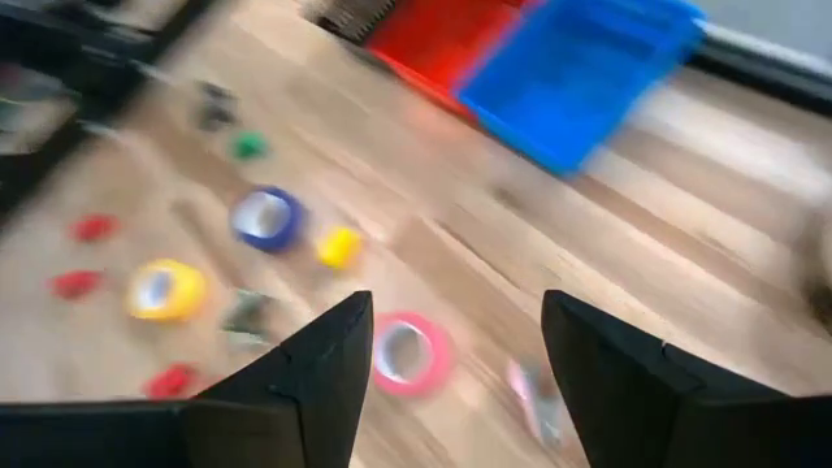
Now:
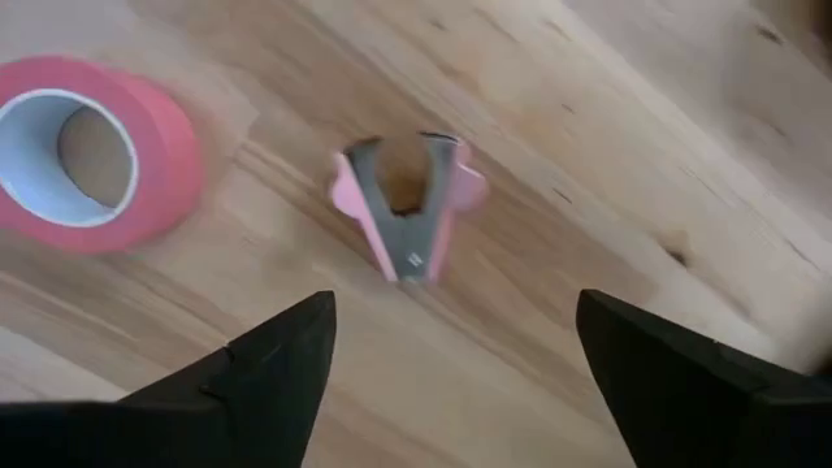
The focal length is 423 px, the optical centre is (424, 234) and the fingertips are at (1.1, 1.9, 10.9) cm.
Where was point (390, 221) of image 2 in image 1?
[540, 405]
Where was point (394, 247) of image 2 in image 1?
[538, 418]
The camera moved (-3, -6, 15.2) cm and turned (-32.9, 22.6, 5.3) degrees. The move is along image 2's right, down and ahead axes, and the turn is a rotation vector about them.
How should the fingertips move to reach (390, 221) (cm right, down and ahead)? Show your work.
Match in image 1: (540, 405)
Lens distortion: small
With the camera's turn undone = (540, 405) rotated by (32.9, -22.6, -5.3) degrees = (367, 146)
Parallax in y = 146 - 221 = -75 px
Pixels from centre = 146 - 234 = -88 px
Depth = (focal length * move down - pixels from centre * move ahead) / parallax = (423 * (-6) - (-88) * 15.2) / (-75) = (-2538 - (-1337.6)) / (-75) = -1200.4 / (-75) = 16.0 cm
Right of the camera = (x - centre x) * depth / focal length = (390 - 424) * 16.0 / 423 = -1.3 cm
Down from the camera = (y - centre y) * depth / focal length = (221 - 234) * 16.0 / 423 = -0.5 cm
From the fingertips = (right, down, depth) - fingertips = (-1.3, -0.5, 16.0) - (1.1, 1.9, 10.9) = (-2.4, -2.4, 5.1) cm
If I closed now, would that point be between the fingertips? no
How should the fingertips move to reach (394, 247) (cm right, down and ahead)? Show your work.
Match in image 1: (538, 418)
Lens distortion: small
With the camera's turn undone = (538, 418) rotated by (32.9, -22.6, -5.3) degrees = (366, 157)
Parallax in y = 157 - 247 = -90 px
Pixels from centre = 157 - 234 = -77 px
Depth = (focal length * move down - pixels from centre * move ahead) / parallax = (423 * (-6) - (-77) * 15.2) / (-90) = (-2538 - (-1170.4)) / (-90) = -1367.6 / (-90) = 15.2 cm
Right of the camera = (x - centre x) * depth / focal length = (394 - 424) * 15.2 / 423 = -1.1 cm
Down from the camera = (y - centre y) * depth / focal length = (247 - 234) * 15.2 / 423 = 0.5 cm
From the fingertips = (right, down, depth) - fingertips = (-1.1, 0.5, 15.2) - (1.1, 1.9, 10.9) = (-2.2, -1.4, 4.3) cm
If I closed now, would that point be between the fingertips? no
